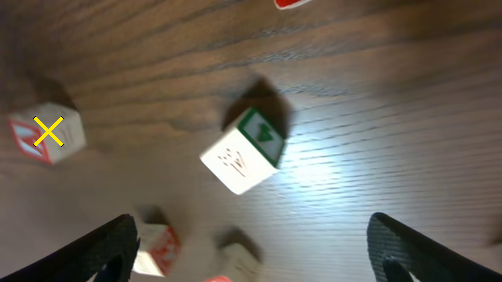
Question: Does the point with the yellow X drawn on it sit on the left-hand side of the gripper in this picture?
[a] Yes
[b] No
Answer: a

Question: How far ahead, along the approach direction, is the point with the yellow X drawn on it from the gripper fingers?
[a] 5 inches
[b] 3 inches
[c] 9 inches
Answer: b

